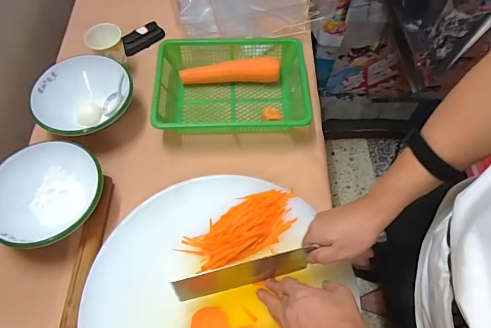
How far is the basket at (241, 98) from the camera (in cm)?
78.4
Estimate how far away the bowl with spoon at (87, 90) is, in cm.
75.8
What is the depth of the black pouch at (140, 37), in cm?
87.8
